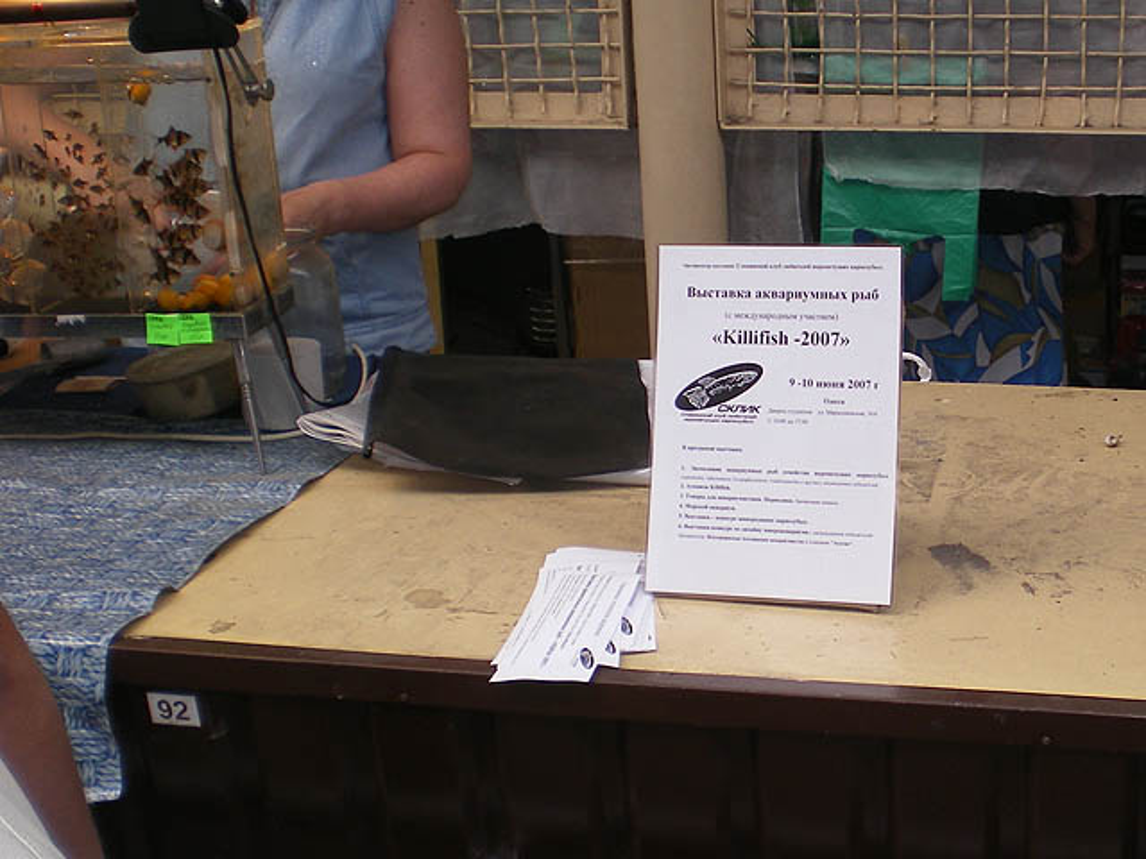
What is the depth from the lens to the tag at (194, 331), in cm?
133.1
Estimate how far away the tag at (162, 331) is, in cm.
134.1
